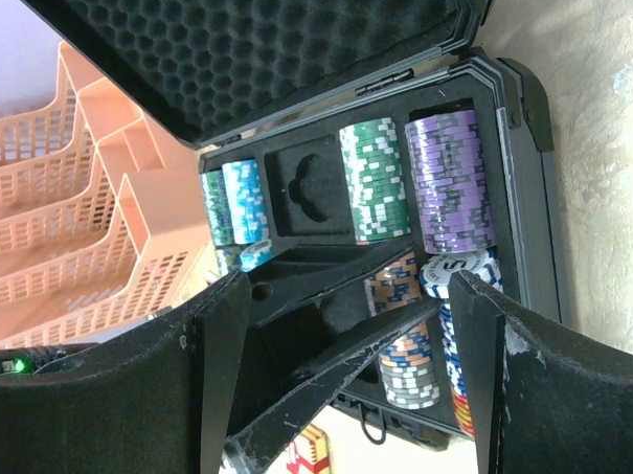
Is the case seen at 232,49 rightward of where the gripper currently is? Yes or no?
No.
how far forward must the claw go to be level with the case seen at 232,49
About 221 millimetres along the axis.
